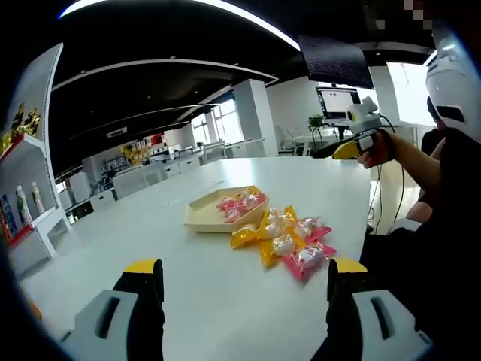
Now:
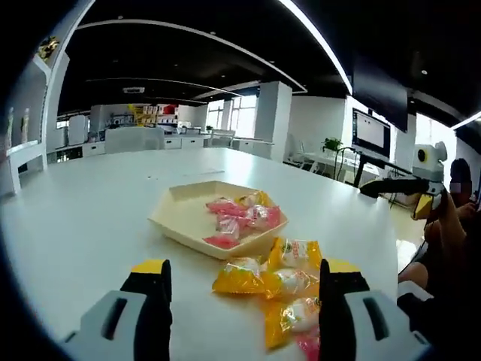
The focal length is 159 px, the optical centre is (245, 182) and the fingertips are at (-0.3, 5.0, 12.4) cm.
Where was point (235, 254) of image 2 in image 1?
[239, 225]
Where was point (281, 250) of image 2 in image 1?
[267, 216]
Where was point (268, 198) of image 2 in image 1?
[256, 188]
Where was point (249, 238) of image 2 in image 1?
[246, 214]
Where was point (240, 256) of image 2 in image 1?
[242, 225]
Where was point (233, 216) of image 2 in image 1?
[234, 206]
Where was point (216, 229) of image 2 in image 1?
[226, 216]
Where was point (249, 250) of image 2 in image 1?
[247, 220]
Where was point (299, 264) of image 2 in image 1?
[278, 220]
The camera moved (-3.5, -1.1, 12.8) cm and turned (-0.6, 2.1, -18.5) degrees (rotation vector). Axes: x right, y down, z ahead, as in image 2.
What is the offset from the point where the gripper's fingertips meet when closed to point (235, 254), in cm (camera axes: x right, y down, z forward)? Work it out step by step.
Same point in image 1: (239, 225)
Lens distortion: too large to triangulate
Estimated depth ~ 16.2 cm
Right of the camera ~ -1.0 cm
Down from the camera ~ 7.9 cm
Offset = (right, down, depth) - fingertips = (-1.0, 7.9, 16.2) - (-0.3, 5.0, 12.4) = (-0.7, 2.9, 3.8) cm
Is that point where the fingertips would close? no
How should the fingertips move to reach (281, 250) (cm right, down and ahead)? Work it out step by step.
Same point in image 1: (267, 216)
Lens distortion: too large to triangulate
Estimated depth ~ 17.6 cm
Right of the camera ~ 4.4 cm
Down from the camera ~ 8.2 cm
Offset = (right, down, depth) - fingertips = (4.4, 8.2, 17.6) - (-0.3, 5.0, 12.4) = (4.7, 3.2, 5.2) cm
Is that point where the fingertips would close? no
